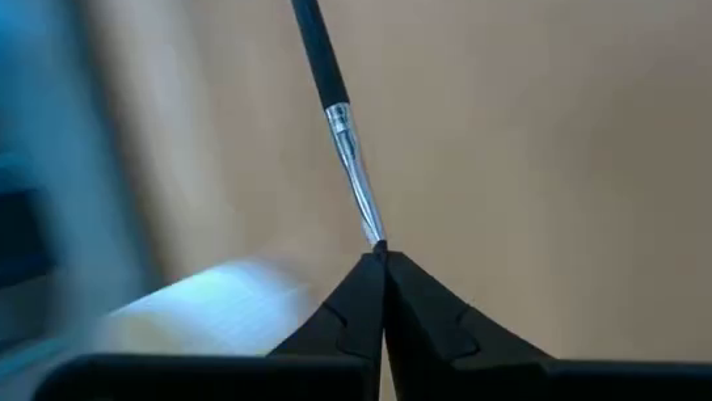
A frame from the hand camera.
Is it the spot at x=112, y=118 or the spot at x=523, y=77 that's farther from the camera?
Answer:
The spot at x=112, y=118
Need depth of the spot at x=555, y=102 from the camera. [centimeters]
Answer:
Approx. 20 centimeters
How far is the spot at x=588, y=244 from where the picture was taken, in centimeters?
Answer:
Approx. 21 centimeters
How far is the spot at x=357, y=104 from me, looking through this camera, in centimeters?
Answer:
Approx. 25 centimeters
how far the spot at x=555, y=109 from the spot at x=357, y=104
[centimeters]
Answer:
Approx. 11 centimeters
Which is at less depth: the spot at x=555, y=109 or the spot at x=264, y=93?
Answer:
The spot at x=555, y=109
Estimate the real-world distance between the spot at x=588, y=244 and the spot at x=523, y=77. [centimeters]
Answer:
Approx. 9 centimeters
